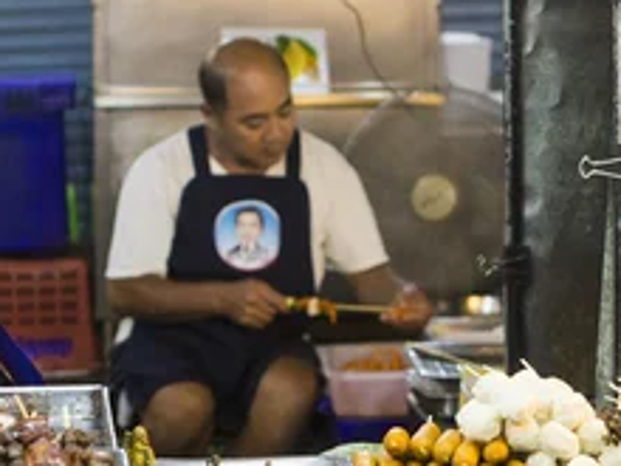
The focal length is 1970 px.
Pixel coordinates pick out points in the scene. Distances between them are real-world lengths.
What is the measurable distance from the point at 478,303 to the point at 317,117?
113 cm

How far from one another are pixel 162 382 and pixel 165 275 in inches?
16.5

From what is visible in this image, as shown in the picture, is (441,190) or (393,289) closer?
(393,289)

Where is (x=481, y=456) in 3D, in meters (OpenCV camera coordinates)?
(0.33, 0.43, 3.80)

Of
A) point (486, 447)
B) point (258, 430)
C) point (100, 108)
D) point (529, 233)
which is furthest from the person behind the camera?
point (100, 108)

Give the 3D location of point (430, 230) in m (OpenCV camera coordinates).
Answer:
(0.53, -0.01, 8.85)

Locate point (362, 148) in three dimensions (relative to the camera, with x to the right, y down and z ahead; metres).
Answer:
(0.23, -0.38, 8.79)

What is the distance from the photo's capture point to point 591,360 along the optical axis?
5.79 meters

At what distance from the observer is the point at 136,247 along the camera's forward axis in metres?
7.05

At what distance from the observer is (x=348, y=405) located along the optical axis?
7.16 meters

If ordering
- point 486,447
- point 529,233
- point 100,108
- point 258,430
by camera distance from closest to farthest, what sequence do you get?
point 486,447, point 529,233, point 258,430, point 100,108

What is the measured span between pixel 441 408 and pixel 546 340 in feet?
1.80

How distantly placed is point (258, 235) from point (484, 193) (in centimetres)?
193

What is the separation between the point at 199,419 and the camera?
687cm

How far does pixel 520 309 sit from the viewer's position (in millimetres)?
5819

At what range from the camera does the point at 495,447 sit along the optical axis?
12.4 feet

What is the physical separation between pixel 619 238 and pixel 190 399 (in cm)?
259

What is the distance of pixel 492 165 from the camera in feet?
29.2

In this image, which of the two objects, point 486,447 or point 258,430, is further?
point 258,430

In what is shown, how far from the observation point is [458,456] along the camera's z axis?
3.75 m

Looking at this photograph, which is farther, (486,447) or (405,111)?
(405,111)

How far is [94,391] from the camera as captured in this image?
388 cm

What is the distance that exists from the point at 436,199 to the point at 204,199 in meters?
1.95
